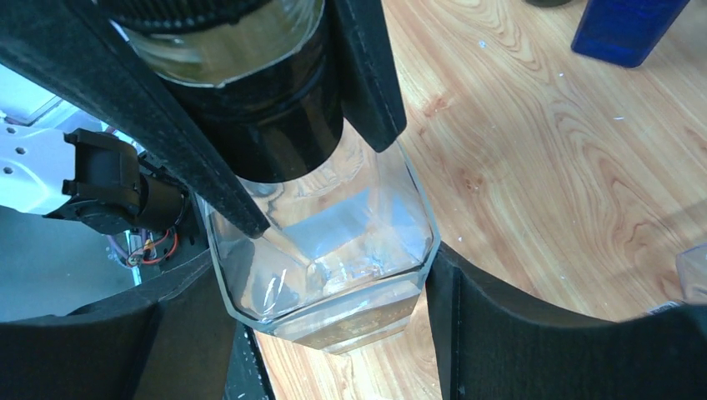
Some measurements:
With respect to the fingertips, the black cap @ [143, 22] shows up on the left side of the frame.
For the square blue-tinted wine bottle @ [624, 25] to line up with the gripper, a person would need to move it in this view to the left.
Along the camera's depth axis, the square blue-tinted wine bottle @ [624, 25] relative to the black cap @ [143, 22] is farther.
